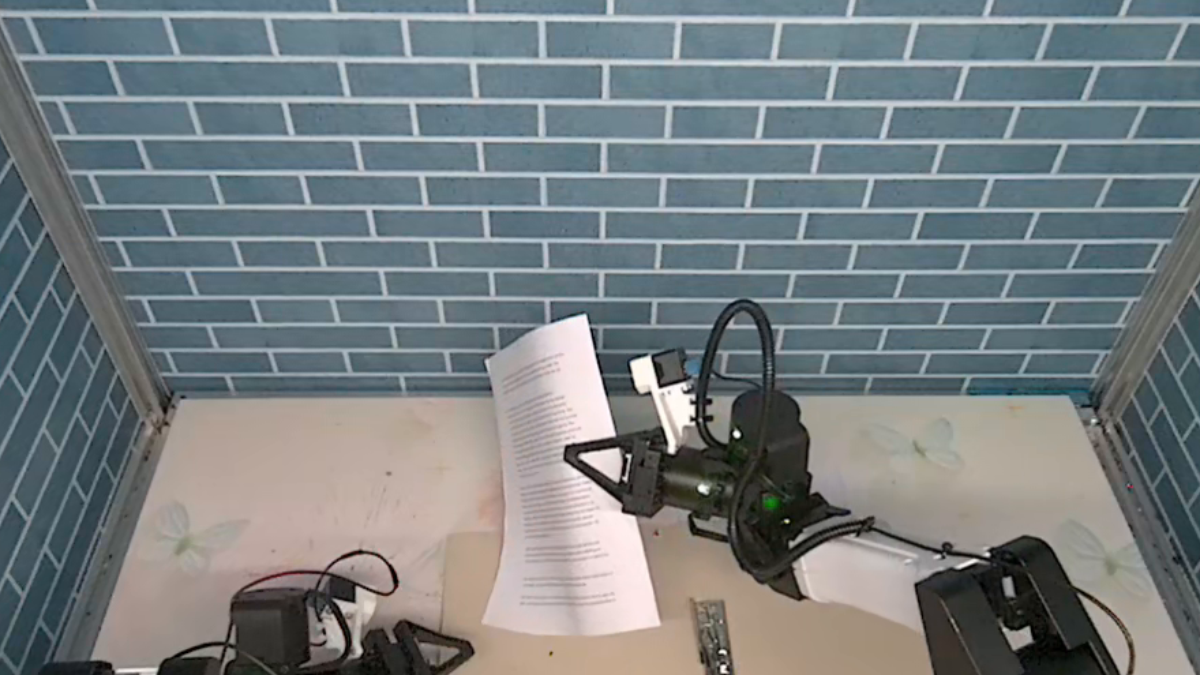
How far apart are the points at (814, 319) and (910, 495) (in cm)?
23.5
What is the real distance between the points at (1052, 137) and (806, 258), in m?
0.268
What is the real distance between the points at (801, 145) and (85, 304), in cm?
80.3
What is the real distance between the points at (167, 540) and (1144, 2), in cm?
110.9
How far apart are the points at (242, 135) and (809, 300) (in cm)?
64.0
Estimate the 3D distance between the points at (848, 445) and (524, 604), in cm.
45.4
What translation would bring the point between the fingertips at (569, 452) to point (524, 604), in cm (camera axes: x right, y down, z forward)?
-4.9, 15.5, 9.7
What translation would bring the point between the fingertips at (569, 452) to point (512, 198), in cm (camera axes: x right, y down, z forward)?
-6.4, -27.3, 11.7
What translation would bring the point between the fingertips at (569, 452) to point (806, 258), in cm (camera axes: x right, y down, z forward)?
26.0, -22.2, 17.5
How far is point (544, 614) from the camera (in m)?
1.016
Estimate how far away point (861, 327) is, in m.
1.196
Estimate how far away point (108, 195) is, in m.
1.064
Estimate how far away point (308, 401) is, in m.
1.266
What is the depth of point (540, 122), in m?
1.000
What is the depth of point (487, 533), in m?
1.110
